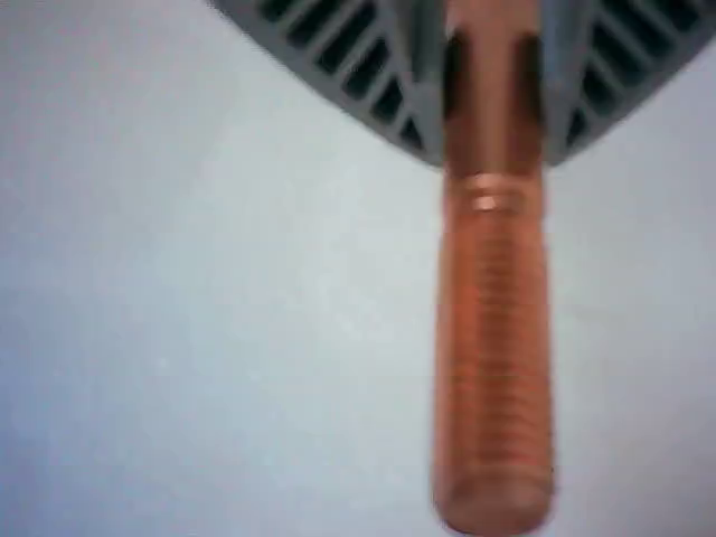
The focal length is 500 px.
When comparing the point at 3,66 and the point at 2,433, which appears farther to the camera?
the point at 2,433

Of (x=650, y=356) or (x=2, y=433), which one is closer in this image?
(x=650, y=356)

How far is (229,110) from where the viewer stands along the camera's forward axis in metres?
0.165

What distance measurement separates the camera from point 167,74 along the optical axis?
0.164 metres

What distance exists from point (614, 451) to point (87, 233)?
21.4 cm

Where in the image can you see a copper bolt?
[492,358]

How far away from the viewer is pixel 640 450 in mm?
187

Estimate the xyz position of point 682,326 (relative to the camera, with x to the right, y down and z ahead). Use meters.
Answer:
(0.106, 0.019, 0.166)

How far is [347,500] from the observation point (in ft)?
0.731

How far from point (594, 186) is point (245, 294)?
0.125 meters

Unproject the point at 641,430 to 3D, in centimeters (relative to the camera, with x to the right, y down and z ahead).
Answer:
(10.3, 5.8, 18.3)

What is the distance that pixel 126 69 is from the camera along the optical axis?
0.544 feet

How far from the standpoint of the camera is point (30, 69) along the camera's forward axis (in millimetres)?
171

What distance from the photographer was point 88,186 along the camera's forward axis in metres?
0.185

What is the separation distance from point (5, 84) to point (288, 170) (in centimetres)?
10.3

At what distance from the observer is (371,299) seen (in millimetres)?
182

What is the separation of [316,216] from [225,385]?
8.6cm
